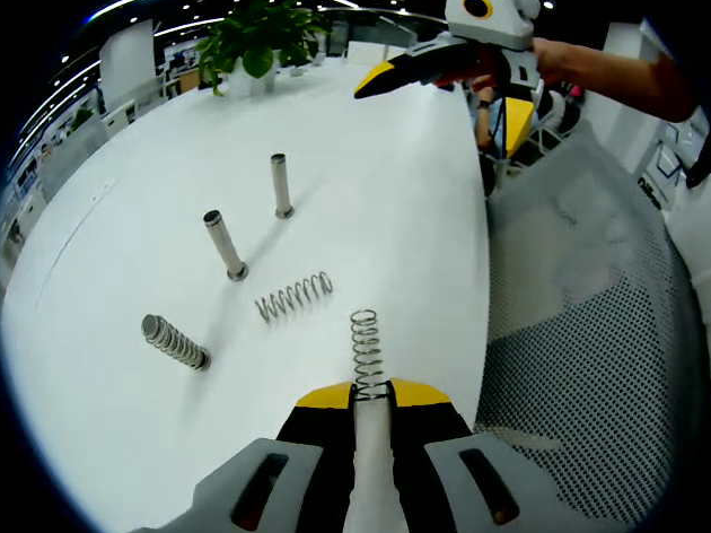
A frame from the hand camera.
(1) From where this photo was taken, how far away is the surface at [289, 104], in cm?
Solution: About 41.8 centimetres.
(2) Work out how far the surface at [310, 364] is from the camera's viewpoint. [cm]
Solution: Depth: 13.9 centimetres.
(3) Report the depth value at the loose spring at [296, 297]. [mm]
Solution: 160 millimetres.
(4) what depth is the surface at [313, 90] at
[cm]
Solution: Roughly 50.2 centimetres.
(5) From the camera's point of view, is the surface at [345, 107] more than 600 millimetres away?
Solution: No.
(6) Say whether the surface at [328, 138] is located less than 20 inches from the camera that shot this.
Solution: Yes.
